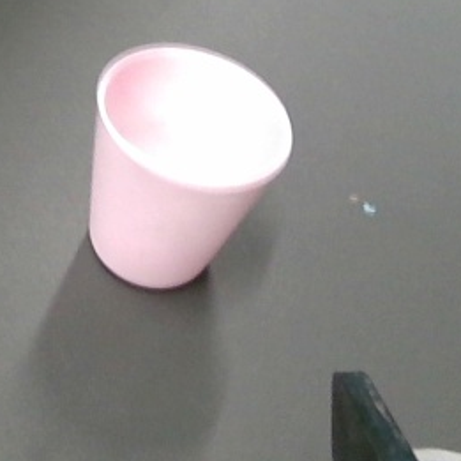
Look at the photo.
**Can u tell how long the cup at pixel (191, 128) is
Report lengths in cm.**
Roughly 10.0 cm

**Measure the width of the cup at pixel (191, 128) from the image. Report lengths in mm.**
Roughly 69 mm

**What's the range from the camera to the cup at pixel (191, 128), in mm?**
Roughly 293 mm

